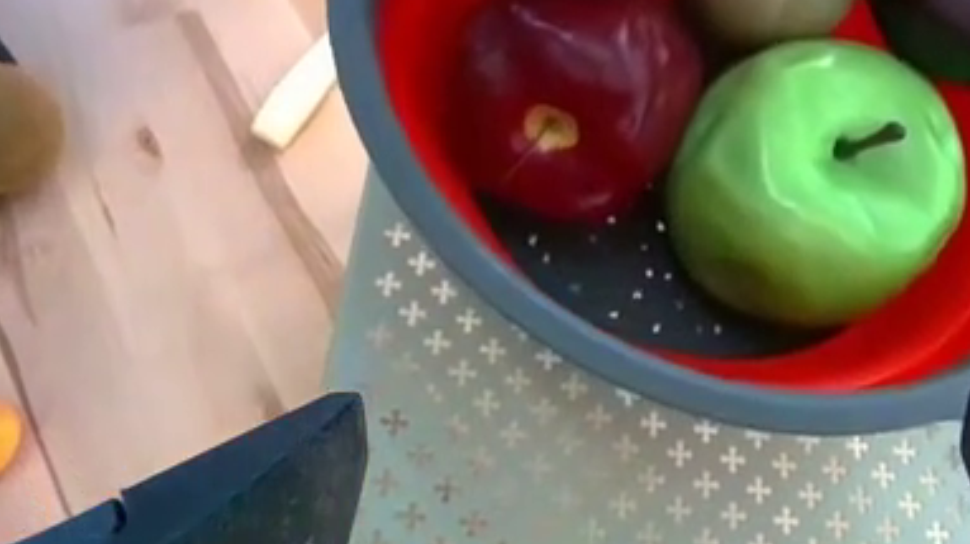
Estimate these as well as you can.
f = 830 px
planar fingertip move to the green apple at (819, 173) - right by 1.6 inches, up by 0.5 inches
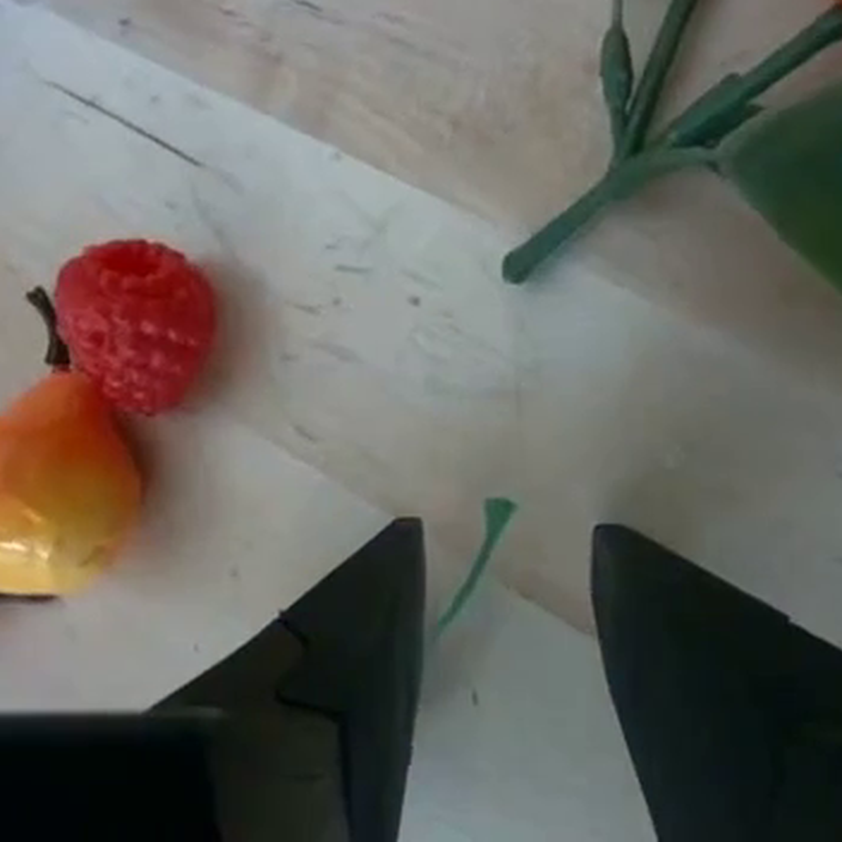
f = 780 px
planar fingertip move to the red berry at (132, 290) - left by 2.1 inches, up by 1.4 inches
